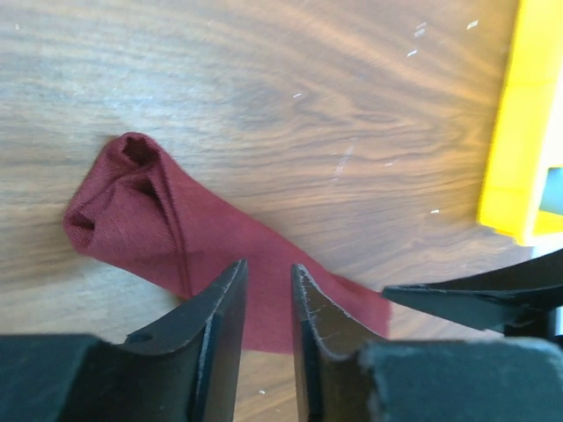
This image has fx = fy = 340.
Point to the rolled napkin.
(149, 220)
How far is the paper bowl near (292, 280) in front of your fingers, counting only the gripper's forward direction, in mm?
I can't tell, because I don't see any paper bowl.
